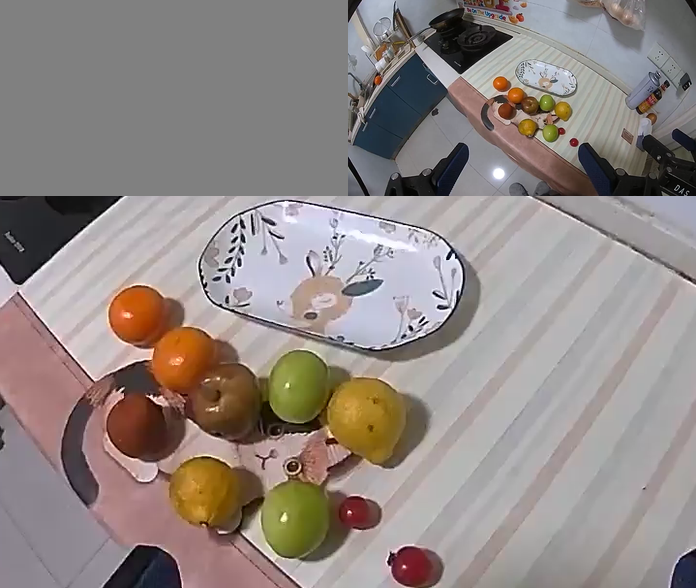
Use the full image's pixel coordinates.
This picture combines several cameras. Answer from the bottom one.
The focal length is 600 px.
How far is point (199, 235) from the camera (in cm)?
65.7
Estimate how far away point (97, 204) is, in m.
0.697
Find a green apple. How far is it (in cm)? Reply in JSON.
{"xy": [298, 385], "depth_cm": 49.1}
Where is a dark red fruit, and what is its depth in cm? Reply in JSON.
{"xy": [136, 423], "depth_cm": 47.9}
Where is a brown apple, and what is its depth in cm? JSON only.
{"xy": [226, 398], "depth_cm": 47.9}
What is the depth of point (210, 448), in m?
0.517
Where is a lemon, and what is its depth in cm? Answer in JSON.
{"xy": [366, 419], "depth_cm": 46.5}
